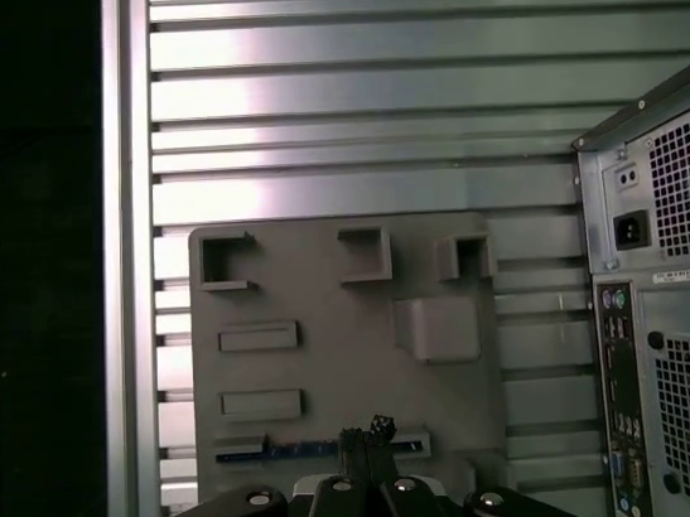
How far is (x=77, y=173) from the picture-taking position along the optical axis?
1185 mm

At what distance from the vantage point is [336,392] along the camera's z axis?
0.351 metres

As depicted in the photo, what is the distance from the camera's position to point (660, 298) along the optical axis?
0.956 feet

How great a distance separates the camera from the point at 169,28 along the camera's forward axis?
0.380m

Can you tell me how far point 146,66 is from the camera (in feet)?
1.228

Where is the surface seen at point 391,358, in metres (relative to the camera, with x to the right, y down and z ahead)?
(0.033, 0.071, 0.356)

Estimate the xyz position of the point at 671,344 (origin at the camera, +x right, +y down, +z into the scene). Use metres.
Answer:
(0.186, 0.049, 0.285)

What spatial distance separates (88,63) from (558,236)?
1231 mm

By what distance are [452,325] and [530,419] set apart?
18.7 centimetres

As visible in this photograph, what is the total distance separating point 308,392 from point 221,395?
6.0 cm

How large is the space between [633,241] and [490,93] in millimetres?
149

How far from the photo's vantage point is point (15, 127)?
3.897ft

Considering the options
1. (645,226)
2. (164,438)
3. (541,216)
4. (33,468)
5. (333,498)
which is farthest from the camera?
(33,468)

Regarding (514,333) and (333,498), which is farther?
(514,333)

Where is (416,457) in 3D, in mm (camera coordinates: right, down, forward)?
(50, 138, 348)

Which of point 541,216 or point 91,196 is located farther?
point 91,196

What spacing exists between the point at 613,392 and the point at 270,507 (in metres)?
0.317

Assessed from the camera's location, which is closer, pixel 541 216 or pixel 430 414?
pixel 430 414

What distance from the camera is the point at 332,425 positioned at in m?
0.349

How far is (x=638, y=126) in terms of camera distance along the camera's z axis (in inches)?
12.34

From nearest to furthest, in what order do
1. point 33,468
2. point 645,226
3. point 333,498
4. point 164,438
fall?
1. point 333,498
2. point 645,226
3. point 164,438
4. point 33,468

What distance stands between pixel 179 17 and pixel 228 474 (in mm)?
343

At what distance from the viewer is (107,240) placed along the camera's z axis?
0.361 meters
